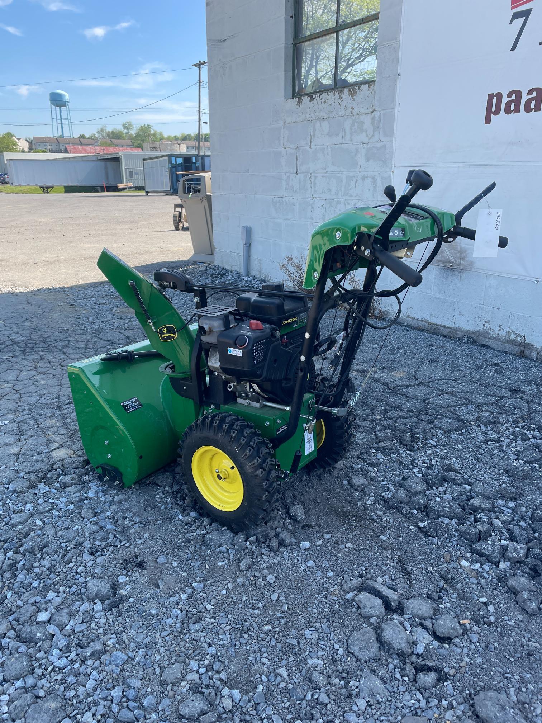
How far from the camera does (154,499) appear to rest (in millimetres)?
3152

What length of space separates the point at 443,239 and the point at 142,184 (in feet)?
153

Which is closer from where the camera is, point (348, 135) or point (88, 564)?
point (88, 564)

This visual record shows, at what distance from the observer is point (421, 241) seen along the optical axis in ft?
8.09

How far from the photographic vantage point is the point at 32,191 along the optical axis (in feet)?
138

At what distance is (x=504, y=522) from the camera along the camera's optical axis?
288 cm

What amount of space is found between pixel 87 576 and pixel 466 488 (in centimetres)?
211

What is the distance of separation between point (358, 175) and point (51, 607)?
5.62 m

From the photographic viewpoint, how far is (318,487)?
324 cm

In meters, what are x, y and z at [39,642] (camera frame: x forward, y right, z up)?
(2.19, -0.92, -1.12)

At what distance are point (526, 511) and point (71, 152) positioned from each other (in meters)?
84.0

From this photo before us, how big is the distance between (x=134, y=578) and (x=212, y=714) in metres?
0.80

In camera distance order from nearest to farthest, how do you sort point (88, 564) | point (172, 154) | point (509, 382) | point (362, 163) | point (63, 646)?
point (63, 646) → point (88, 564) → point (509, 382) → point (362, 163) → point (172, 154)

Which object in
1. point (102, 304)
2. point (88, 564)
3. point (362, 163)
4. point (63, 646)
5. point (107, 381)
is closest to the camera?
point (63, 646)

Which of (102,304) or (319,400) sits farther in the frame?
(102,304)

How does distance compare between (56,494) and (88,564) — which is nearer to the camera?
(88,564)

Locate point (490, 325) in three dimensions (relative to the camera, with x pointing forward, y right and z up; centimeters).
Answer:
(547, 219, 36)

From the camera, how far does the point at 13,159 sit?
48.9 meters

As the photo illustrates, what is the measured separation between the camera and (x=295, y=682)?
6.63ft

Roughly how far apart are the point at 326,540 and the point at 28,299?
6.60m

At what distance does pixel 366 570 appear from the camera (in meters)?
2.58

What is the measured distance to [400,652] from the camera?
2131mm

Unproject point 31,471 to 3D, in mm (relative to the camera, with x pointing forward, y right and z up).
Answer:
(3430, -1494, -685)
